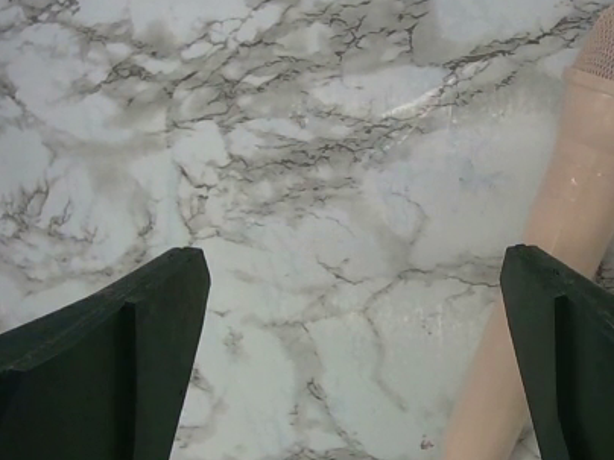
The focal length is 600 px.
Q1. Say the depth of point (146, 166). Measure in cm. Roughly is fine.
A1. Close to 40 cm.

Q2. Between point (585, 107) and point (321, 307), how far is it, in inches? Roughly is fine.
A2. It comes to 7 in.

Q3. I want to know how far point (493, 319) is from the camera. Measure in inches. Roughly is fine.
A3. Close to 10 in.

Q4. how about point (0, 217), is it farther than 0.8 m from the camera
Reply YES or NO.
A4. NO

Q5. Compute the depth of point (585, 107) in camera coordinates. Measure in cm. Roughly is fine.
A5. Point (585, 107) sits about 21 cm away.

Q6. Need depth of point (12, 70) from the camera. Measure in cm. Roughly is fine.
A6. Approximately 46 cm.

